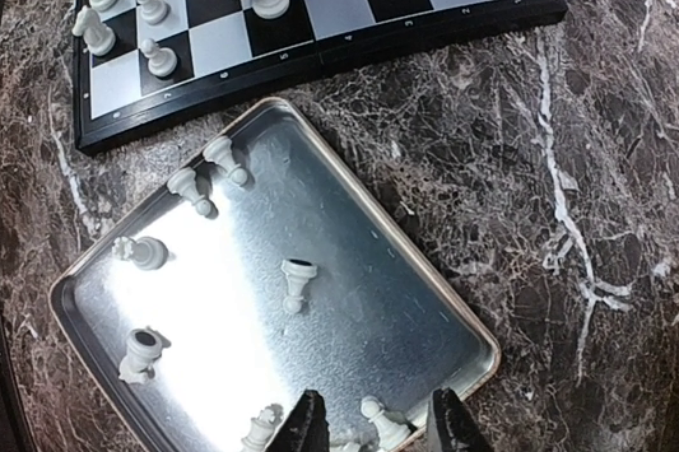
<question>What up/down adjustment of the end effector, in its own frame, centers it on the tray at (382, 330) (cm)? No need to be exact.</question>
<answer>6 cm down</answer>
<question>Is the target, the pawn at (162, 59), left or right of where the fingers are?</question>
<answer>left</answer>
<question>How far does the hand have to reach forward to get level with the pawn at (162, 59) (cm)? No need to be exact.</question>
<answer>about 14 cm</answer>
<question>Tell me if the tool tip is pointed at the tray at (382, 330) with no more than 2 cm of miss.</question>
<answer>no</answer>
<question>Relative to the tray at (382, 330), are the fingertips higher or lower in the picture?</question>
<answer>lower</answer>
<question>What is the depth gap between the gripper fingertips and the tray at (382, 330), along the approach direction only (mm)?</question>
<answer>about 85 mm</answer>
